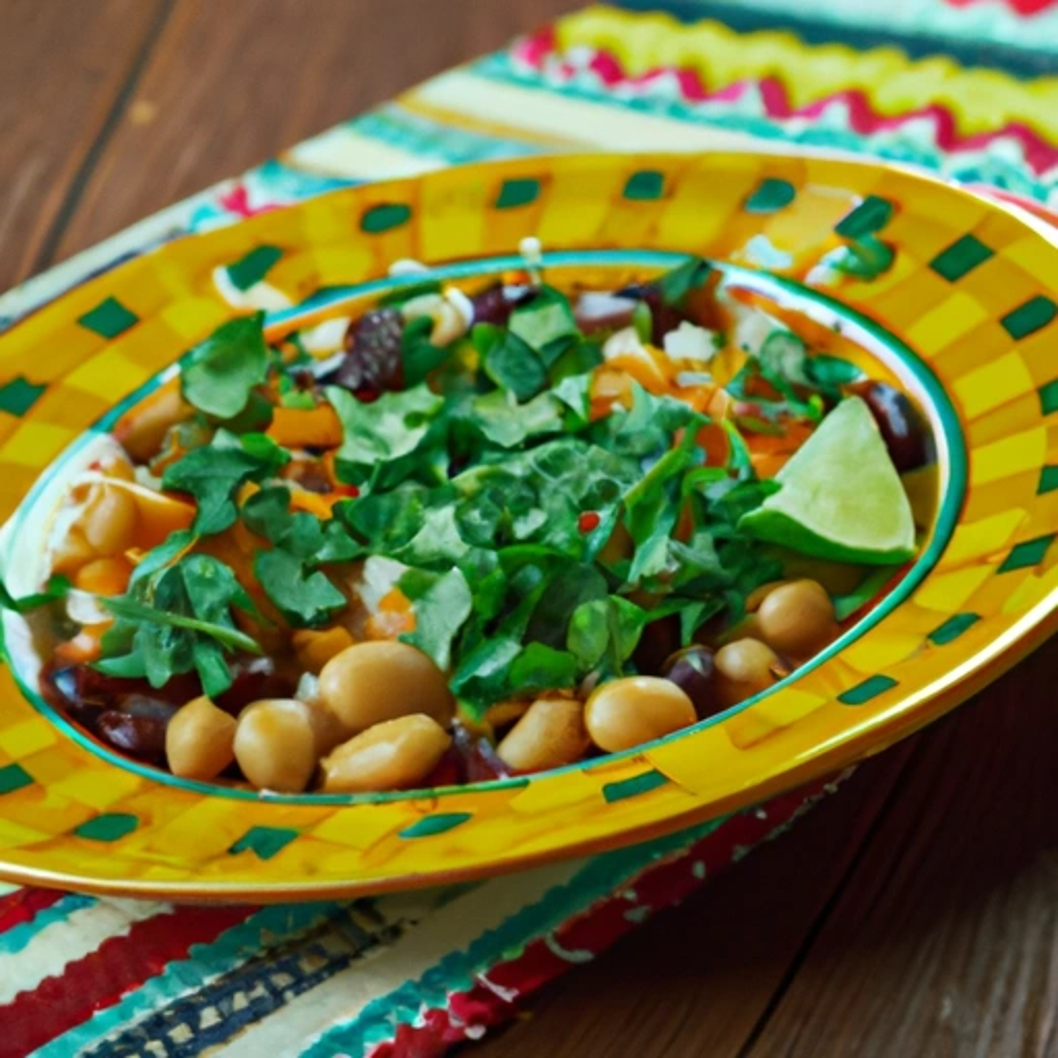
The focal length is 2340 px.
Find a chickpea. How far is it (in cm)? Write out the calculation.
Pixel: (383, 685)
Endpoints: (321, 682), (451, 693)
Size in pixels = sqrt((451 - 321)**2 + (693 - 682)**2) = 130 px
Actual size ~ 2.1 cm
Depth = focal length * actual size / size in pixels = 2340 * 2.1 / 130 = 37.8 cm
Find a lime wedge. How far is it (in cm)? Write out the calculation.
Pixel: (839, 496)
Endpoints: (819, 556), (866, 406)
Size in pixels = sqrt((866 - 819)**2 + (556 - 406)**2) = 157 px
Actual size ~ 2.6 cm
Depth = focal length * actual size / size in pixels = 2340 * 2.6 / 157 = 38.8 cm
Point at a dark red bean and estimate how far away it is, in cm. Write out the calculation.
Pixel: (897, 424)
Endpoints: (870, 383), (922, 465)
Size in pixels = sqrt((922 - 870)**2 + (465 - 383)**2) = 97 px
Actual size ~ 1.7 cm
Depth = focal length * actual size / size in pixels = 2340 * 1.7 / 97 = 41.0 cm
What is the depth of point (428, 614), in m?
0.379
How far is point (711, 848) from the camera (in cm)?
34.9
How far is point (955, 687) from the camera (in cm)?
32.5
